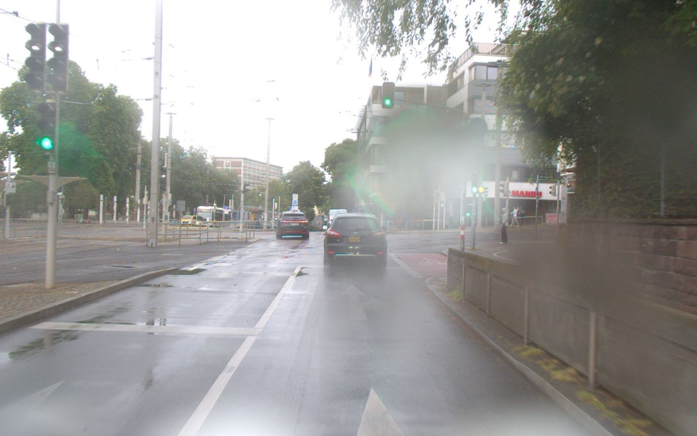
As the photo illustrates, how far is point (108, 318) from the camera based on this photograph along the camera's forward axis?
917cm

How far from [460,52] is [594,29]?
3.48m

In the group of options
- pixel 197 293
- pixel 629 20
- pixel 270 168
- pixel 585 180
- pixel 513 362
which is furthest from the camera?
pixel 270 168

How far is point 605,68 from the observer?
10.7 metres

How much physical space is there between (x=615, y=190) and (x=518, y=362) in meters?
5.78

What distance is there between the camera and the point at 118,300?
11093 millimetres

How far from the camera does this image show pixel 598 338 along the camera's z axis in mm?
5917

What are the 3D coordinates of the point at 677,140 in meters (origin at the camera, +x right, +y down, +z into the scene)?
(4.58, -1.03, 9.80)

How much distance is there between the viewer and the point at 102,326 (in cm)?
852

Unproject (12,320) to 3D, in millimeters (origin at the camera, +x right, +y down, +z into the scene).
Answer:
(-4055, 1180, 8547)

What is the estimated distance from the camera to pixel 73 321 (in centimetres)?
913

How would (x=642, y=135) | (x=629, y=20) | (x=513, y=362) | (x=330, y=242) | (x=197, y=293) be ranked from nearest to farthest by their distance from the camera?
(x=513, y=362), (x=629, y=20), (x=642, y=135), (x=197, y=293), (x=330, y=242)

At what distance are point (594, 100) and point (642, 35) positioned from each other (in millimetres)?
2077

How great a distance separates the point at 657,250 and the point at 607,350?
5.07 m

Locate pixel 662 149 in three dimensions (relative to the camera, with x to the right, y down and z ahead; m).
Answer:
(4.55, -0.94, 10.20)

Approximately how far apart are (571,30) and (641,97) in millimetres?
1653

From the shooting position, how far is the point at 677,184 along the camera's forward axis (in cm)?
978

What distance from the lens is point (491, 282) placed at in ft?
33.3

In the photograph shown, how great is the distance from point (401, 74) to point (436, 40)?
373cm

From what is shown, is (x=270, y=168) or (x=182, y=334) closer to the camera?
(x=182, y=334)

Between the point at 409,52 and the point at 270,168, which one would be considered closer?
the point at 409,52

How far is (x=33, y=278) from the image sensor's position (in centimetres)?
1407

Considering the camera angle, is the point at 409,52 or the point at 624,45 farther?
the point at 409,52
